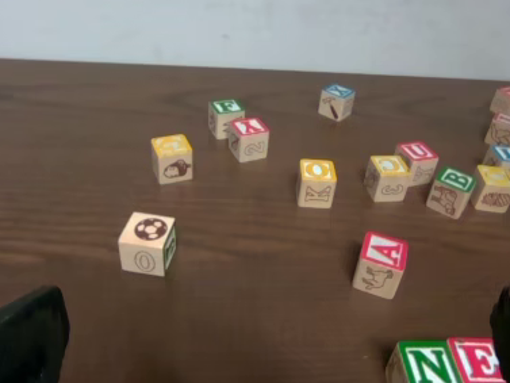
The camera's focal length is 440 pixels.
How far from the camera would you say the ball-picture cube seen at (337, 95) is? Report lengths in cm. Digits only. 49.8
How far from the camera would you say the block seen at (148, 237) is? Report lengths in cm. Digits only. 28.8
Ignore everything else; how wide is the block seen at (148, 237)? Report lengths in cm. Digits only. 3.6
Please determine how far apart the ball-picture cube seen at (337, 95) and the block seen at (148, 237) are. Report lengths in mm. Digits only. 287
